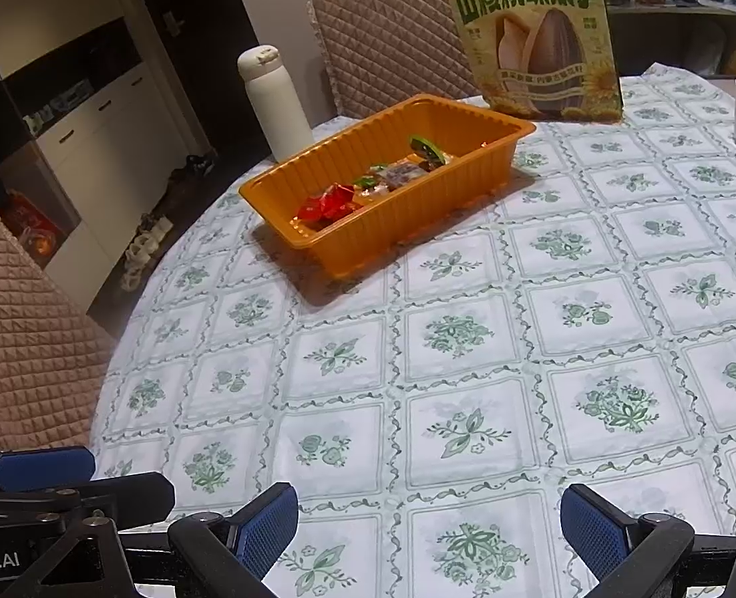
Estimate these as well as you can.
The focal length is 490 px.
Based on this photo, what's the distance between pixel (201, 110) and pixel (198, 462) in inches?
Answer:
131.4
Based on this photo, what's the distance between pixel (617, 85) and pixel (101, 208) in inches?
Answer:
96.6
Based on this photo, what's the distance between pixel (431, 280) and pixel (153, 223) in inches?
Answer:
100.2
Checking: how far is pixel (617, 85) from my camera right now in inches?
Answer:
21.2
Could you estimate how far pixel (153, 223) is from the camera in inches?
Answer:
102.7
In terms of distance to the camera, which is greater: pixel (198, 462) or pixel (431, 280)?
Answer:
pixel (431, 280)
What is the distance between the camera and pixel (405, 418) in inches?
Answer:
13.4
